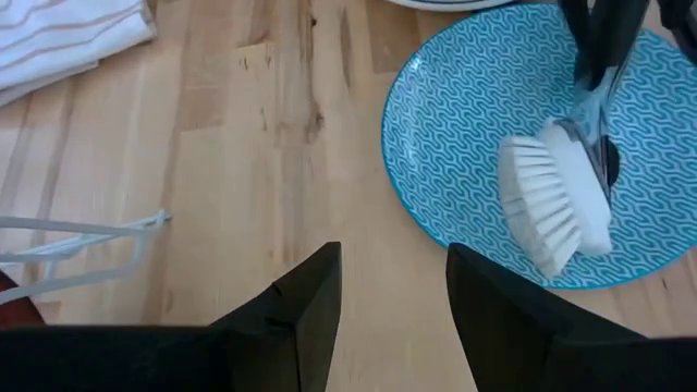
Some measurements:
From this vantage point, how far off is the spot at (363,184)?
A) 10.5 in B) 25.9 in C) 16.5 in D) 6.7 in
A) 10.5 in

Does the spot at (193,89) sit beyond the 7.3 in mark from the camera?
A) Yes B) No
A) Yes

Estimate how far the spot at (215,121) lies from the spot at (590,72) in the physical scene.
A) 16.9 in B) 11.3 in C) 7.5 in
B) 11.3 in

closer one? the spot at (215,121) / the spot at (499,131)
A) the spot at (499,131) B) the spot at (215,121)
A) the spot at (499,131)

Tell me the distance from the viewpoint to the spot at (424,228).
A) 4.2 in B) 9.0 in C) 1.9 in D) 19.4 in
B) 9.0 in

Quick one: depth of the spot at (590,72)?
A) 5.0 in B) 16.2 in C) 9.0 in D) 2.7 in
C) 9.0 in

